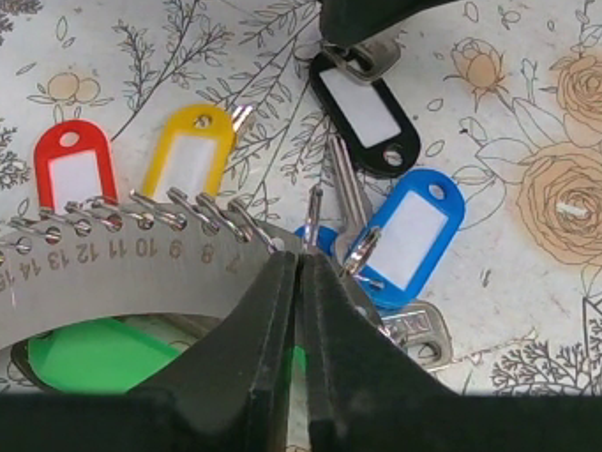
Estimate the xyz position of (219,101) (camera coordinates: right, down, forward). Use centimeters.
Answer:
(-2.5, -3.9, 21.3)

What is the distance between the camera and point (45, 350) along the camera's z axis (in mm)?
174

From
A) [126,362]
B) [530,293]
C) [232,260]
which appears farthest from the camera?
[530,293]

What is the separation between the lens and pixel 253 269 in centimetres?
15.5

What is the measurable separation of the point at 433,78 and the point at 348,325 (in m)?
0.137

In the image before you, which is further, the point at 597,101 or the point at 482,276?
the point at 597,101

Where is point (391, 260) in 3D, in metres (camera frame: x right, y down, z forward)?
(0.025, 0.009, 0.191)

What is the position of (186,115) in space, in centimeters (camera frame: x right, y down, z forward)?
(-3.5, -3.4, 21.0)

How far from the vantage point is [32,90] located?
212 mm

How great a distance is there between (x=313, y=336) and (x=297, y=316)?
2.6 centimetres

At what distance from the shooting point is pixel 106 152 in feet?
0.674

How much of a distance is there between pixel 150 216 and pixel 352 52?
9.5cm

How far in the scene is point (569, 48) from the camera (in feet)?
0.737

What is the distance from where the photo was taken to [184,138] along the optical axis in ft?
0.681

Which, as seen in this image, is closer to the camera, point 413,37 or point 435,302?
point 435,302

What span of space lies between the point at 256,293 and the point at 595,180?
13.6 cm

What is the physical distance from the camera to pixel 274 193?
0.669 ft

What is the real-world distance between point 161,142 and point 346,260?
0.219 ft

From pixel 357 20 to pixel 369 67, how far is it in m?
0.033

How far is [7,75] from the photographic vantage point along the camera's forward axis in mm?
213

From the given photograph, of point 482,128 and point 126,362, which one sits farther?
point 482,128

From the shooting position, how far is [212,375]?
0.275ft

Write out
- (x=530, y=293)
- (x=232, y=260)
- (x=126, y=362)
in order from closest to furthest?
(x=232, y=260)
(x=126, y=362)
(x=530, y=293)
